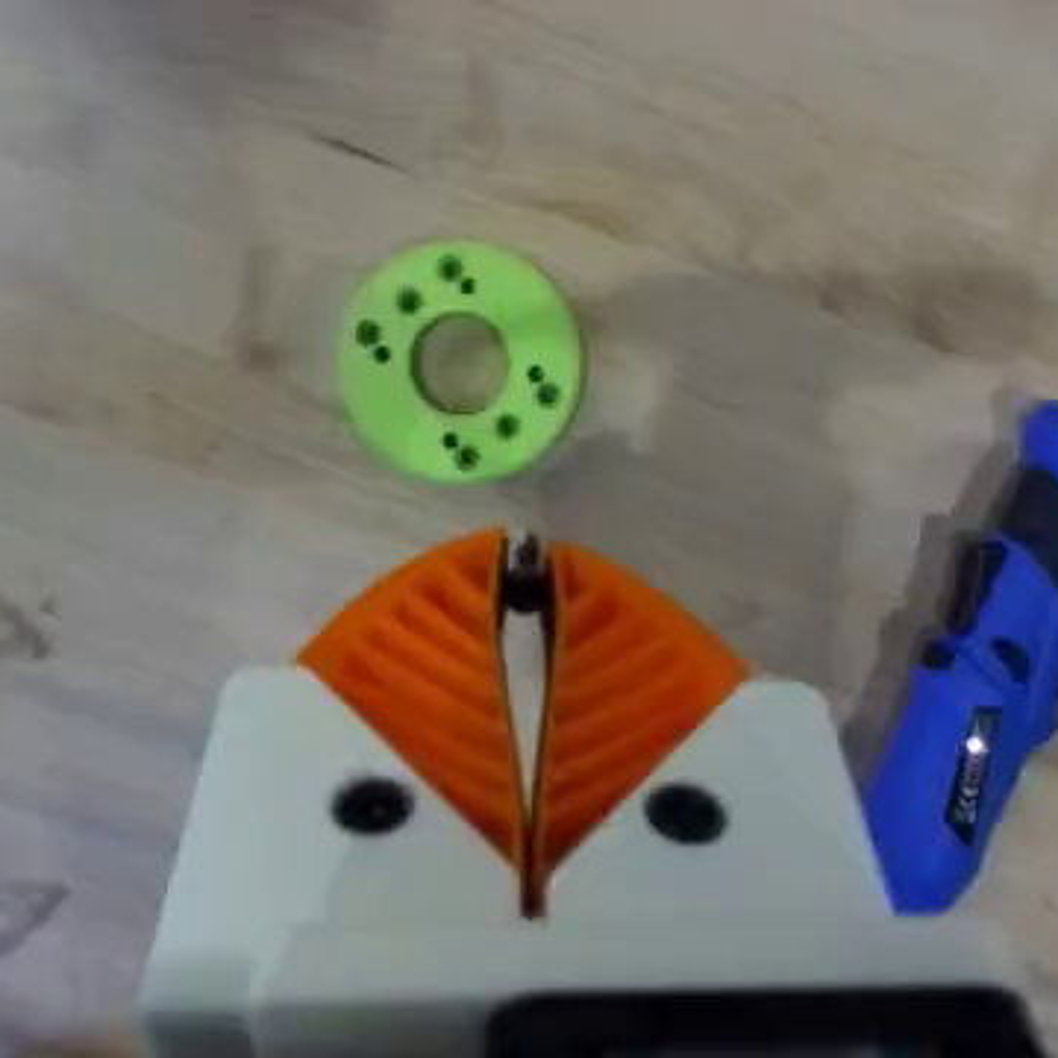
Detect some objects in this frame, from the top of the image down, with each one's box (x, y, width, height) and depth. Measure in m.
lime green ring: [338, 241, 247, 241], 0.391 m
black plastic part: [943, 541, 65, 94], 0.392 m
black plastic part: [943, 708, 59, 135], 0.387 m
black plastic part: [332, 776, 82, 62], 0.111 m
black plastic part: [644, 782, 82, 64], 0.107 m

